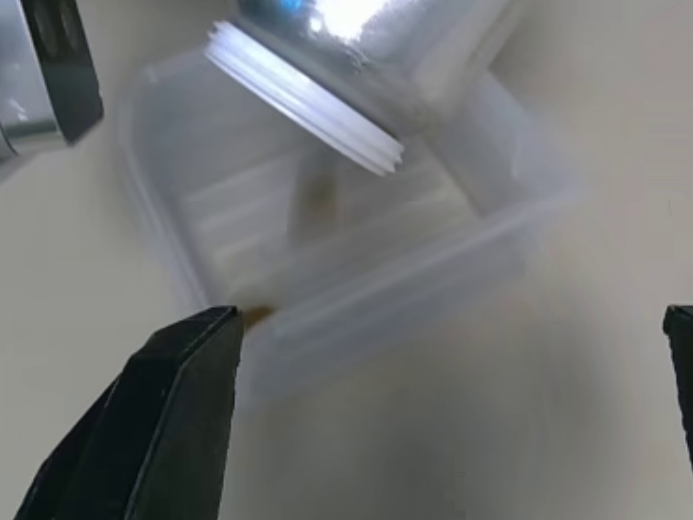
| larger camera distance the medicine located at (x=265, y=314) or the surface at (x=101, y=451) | The medicine located at (x=265, y=314). |
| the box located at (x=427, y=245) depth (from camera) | 232 mm. |
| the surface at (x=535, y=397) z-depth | 201 mm. |
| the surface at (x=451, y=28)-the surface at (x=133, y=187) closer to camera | The surface at (x=451, y=28). |
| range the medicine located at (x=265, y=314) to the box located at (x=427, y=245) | 55 mm. |
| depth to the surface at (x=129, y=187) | 264 mm. |
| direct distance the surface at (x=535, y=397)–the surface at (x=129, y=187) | 156 mm. |
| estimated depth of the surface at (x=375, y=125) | 145 mm. |
